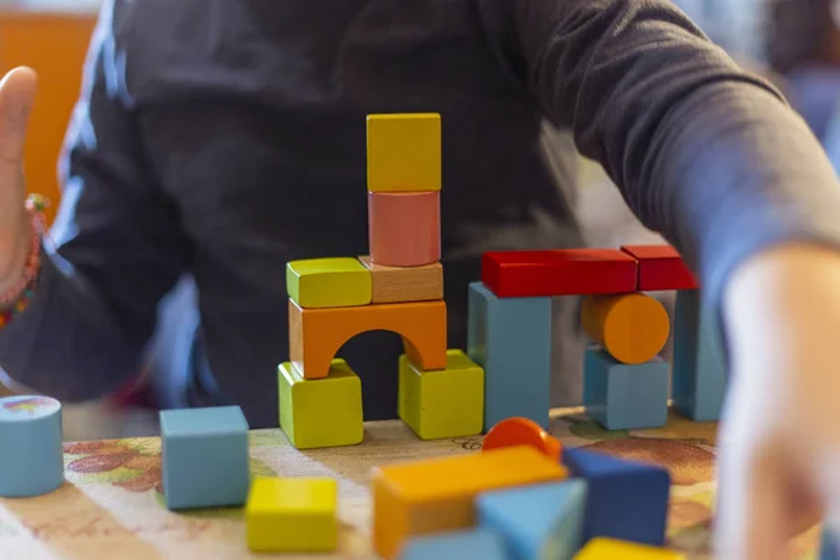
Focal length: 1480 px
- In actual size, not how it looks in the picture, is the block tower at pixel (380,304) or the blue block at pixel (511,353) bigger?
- The block tower.
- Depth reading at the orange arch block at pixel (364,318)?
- Approx. 58.3 centimeters.
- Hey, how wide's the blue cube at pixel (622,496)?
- Approx. 3.4 centimeters.
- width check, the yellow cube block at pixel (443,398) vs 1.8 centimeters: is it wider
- Yes.
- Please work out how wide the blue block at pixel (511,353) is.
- Approx. 3.2 centimeters.
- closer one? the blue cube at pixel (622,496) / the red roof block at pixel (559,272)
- The blue cube.
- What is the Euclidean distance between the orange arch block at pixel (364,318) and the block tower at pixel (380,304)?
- Approx. 0.9 centimeters.
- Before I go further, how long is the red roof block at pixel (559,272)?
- Approx. 6.2 centimeters.
